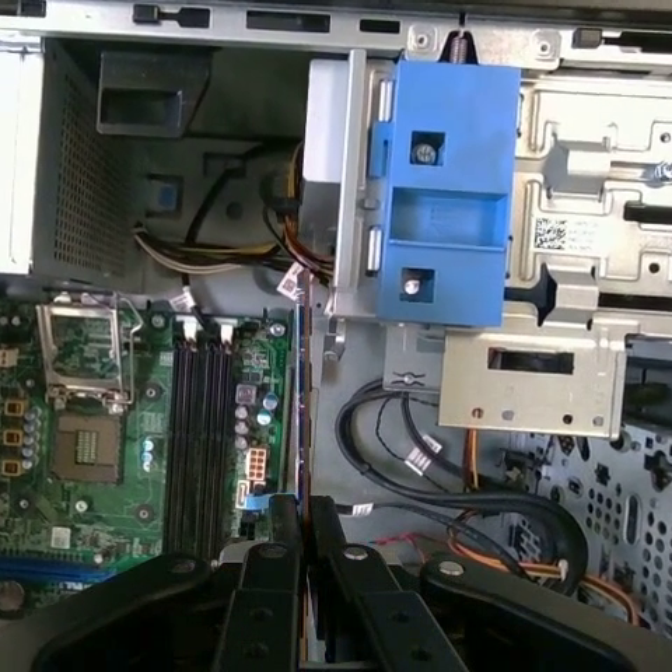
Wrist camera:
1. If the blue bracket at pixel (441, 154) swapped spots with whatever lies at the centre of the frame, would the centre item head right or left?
Right.
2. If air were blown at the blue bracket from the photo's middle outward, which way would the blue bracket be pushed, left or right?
Right.
